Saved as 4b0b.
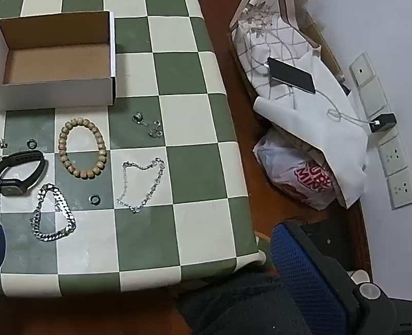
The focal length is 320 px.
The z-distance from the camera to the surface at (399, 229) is 774 millimetres.
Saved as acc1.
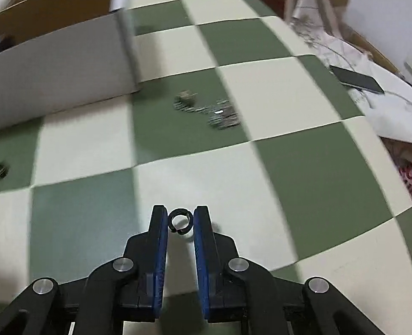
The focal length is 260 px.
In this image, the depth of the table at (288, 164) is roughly 160 millimetres.
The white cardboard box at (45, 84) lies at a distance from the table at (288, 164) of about 182 millimetres.
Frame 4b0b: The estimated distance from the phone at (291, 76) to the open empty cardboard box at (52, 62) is 647 millimetres.
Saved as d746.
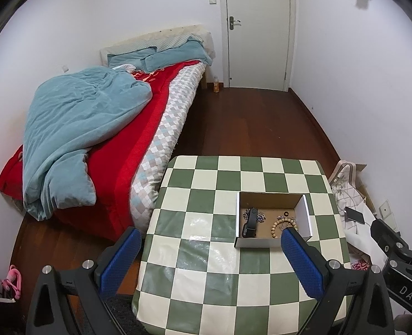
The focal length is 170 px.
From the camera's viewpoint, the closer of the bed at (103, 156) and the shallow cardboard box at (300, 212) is the shallow cardboard box.
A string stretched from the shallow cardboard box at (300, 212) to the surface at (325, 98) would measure 1410 millimetres.
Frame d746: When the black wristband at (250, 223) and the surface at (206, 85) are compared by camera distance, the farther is the surface at (206, 85).
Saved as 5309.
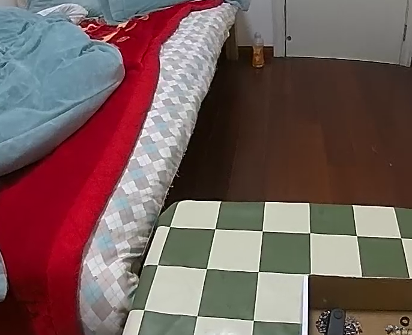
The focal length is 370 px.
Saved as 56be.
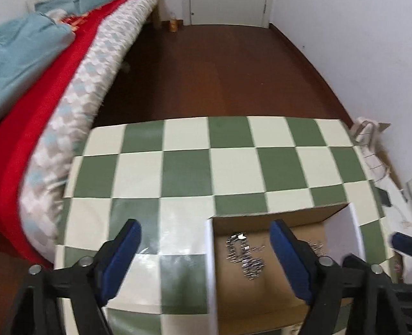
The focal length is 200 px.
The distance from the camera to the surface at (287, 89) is 1124 millimetres.
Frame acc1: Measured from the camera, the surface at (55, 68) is 155 millimetres away.
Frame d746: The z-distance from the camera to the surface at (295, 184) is 498 millimetres.
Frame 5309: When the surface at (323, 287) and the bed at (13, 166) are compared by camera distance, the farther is the bed at (13, 166).
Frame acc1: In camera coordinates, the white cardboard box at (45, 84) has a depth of 162 millimetres.
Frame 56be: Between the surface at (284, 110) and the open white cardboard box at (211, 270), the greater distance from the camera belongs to the surface at (284, 110).
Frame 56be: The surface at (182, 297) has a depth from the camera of 203 millimetres.
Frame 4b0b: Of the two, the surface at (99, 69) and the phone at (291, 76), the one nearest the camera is the surface at (99, 69).
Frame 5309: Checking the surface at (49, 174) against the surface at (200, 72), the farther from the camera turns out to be the surface at (200, 72).
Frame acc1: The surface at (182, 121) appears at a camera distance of 179 millimetres.
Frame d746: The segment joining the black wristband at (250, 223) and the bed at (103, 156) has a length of 565 millimetres.
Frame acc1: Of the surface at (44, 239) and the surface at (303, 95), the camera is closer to the surface at (44, 239).
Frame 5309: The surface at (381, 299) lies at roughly 416 millimetres from the camera.
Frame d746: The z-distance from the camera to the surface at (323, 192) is 465 millimetres.
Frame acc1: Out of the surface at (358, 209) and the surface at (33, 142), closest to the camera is the surface at (358, 209).
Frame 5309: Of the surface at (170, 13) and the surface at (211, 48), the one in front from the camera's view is the surface at (211, 48).
